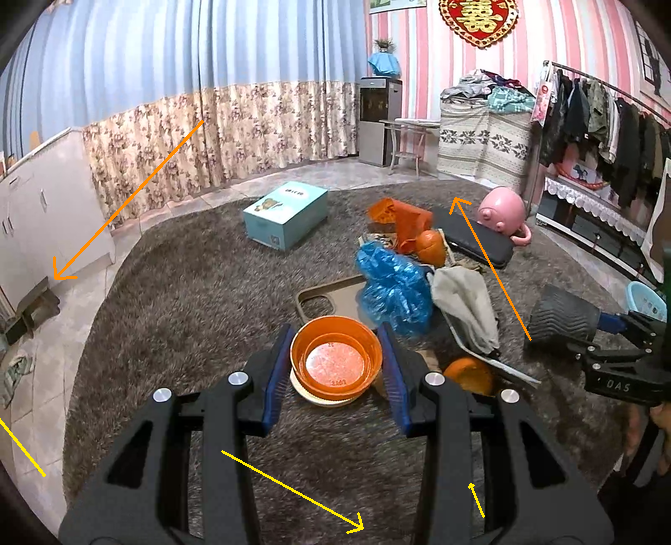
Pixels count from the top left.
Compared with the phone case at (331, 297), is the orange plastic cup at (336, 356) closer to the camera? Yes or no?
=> yes
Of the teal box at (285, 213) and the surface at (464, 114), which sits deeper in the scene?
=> the surface at (464, 114)
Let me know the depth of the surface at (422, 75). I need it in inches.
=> 80.7 inches
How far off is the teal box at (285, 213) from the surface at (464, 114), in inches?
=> 80.0 inches
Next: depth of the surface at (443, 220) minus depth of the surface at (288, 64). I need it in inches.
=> -60.4 inches
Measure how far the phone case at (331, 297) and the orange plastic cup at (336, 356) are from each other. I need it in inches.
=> 6.1 inches
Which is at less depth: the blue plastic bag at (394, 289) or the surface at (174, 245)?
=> the blue plastic bag at (394, 289)
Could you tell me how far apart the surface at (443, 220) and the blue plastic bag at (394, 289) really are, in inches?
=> 8.2 inches
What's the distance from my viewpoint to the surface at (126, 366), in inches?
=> 6.9 inches
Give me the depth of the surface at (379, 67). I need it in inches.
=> 83.6 inches
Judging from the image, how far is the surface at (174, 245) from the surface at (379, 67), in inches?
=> 111.4 inches
